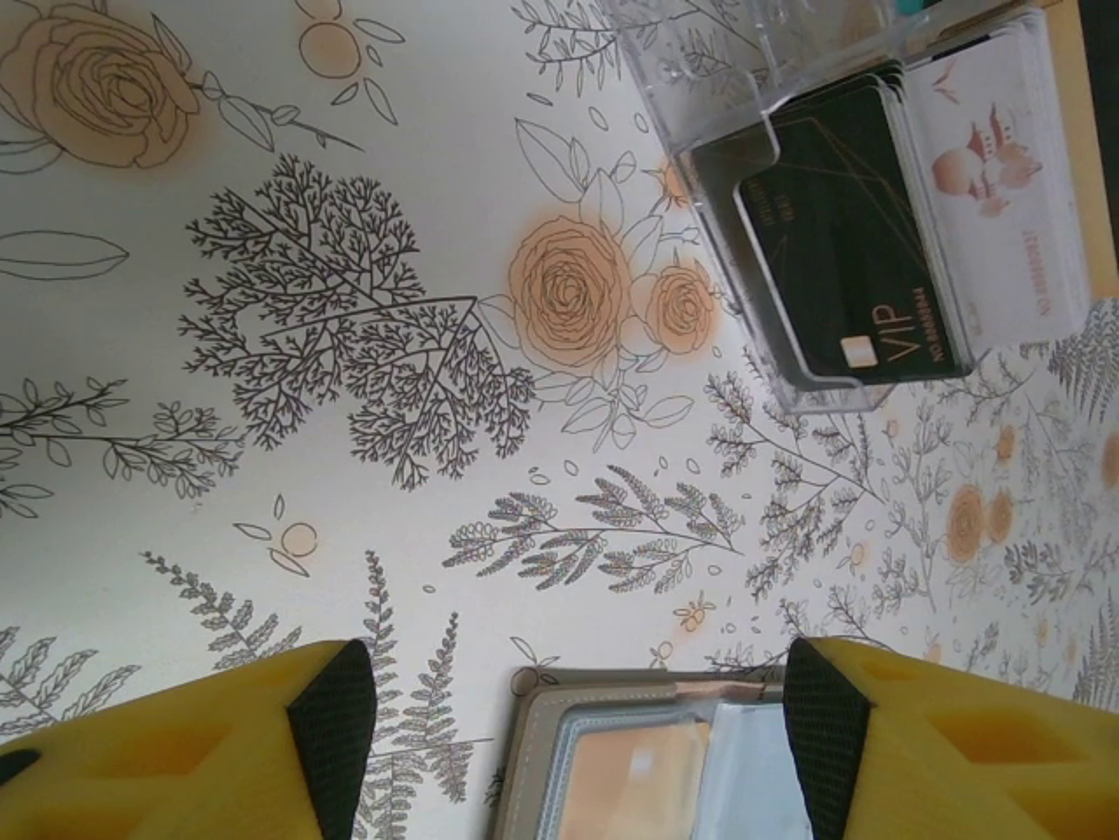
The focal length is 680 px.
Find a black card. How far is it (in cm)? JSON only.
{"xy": [829, 210], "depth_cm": 19.6}
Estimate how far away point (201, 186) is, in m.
0.13
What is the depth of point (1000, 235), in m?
0.19
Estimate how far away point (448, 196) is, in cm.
15.8
